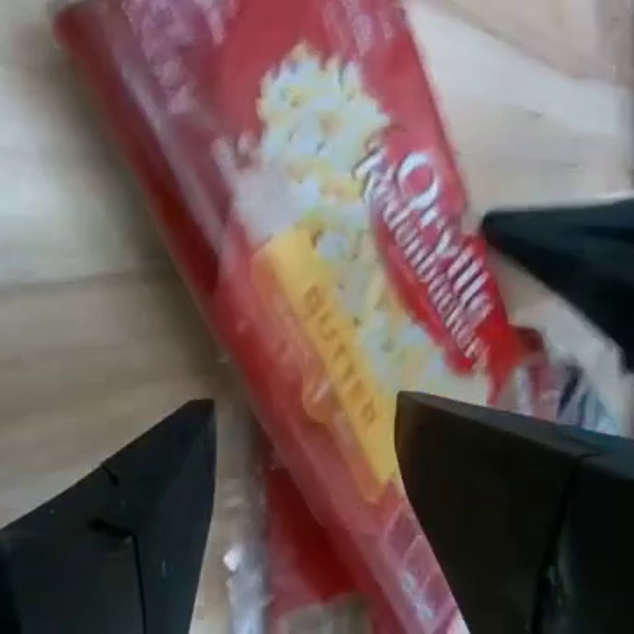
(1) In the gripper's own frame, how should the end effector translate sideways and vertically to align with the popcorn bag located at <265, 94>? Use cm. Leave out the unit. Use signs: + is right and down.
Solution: (-0.8, -5.9)
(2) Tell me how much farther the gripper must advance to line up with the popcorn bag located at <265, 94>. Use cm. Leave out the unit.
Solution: 2.4
